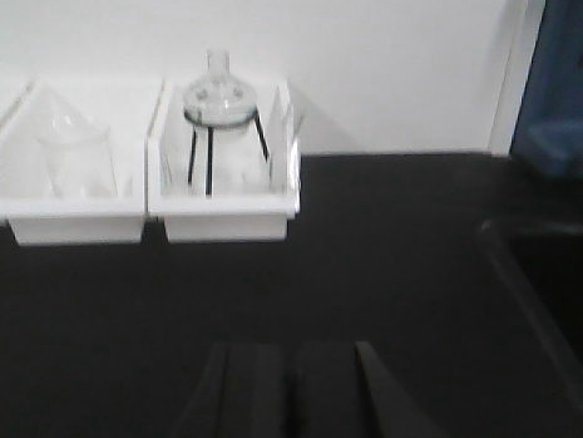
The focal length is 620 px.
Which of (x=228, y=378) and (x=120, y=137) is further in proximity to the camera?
(x=120, y=137)

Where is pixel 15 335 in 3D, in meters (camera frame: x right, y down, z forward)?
(-0.244, 0.103, 0.550)

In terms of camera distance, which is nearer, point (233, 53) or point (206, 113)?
point (206, 113)

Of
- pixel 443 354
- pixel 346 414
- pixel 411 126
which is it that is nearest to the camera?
pixel 346 414

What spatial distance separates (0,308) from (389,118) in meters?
0.529

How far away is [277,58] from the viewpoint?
78.6cm

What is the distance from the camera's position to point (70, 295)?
23.46 inches

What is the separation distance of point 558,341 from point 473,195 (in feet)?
0.830

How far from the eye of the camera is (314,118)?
32.90 inches

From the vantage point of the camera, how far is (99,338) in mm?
548

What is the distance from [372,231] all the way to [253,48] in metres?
0.278

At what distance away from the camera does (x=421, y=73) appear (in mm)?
810

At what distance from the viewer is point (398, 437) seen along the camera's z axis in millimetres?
85

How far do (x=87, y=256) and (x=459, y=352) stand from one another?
0.383 meters

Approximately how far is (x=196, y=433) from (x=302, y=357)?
0.090 ft

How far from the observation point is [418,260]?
65.4 centimetres

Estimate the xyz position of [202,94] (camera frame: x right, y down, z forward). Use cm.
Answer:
(-9.4, -13.1, 65.1)

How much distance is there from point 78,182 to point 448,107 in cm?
48.5

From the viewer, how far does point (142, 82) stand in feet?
2.582

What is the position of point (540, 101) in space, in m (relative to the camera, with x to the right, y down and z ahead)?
(0.325, -0.154, 0.815)

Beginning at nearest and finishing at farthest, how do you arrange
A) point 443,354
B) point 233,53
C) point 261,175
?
point 443,354, point 261,175, point 233,53

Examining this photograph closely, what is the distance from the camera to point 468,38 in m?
0.789

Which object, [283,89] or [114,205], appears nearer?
[114,205]
